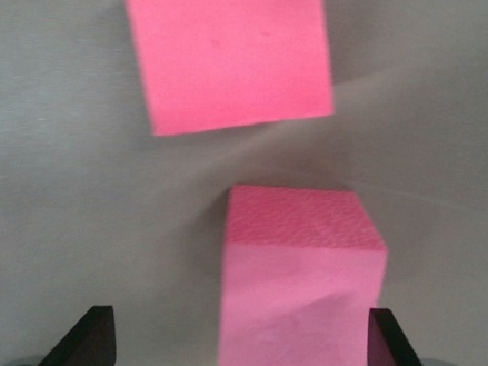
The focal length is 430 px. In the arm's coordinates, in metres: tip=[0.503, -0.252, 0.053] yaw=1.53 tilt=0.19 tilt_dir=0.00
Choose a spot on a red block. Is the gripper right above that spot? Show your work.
Red block: pixel (298, 282)
Where the gripper would land: (241, 327)
Gap right in the image ≈ 0.022 m
Gap up in the image ≈ 0.019 m
Image right, in the arm's axes = (cos(yaw), sin(yaw)) = (cos(1.53), sin(1.53)) = (0.041, 0.999)
Image up, in the arm's axes = (-sin(yaw), cos(yaw)) = (-0.999, 0.041)
Move = gap right × image right + gap up × image up = 0.022 × (0.041, 0.999) + 0.019 × (-0.999, 0.041) = (-0.018, 0.023) m
Target = tip + move = (0.503, -0.252) + (-0.018, 0.023) = (0.485, -0.229) m
Length of the move = √((-0.018)² + 0.023²) = 0.029 m
Lined up (within 0.02 m)? 0.029 ≥ 0.02, so no
